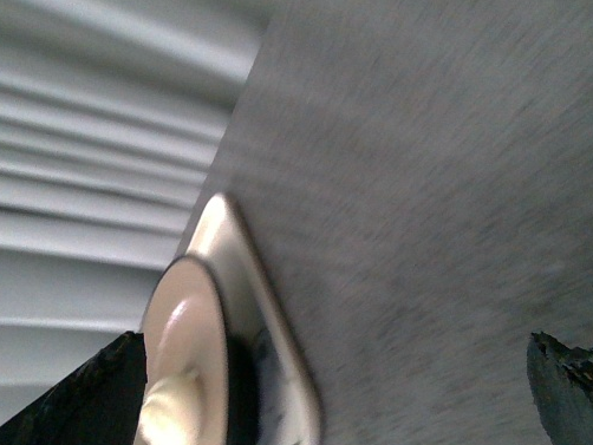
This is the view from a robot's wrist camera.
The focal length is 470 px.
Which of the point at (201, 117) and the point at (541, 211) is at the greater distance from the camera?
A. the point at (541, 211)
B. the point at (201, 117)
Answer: B. the point at (201, 117)
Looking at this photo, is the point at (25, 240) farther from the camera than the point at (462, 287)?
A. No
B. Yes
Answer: B. Yes
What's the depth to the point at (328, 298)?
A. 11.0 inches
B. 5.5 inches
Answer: A. 11.0 inches
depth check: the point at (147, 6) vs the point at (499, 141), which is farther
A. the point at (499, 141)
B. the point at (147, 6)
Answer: B. the point at (147, 6)
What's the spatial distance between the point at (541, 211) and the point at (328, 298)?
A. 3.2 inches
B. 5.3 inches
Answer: B. 5.3 inches
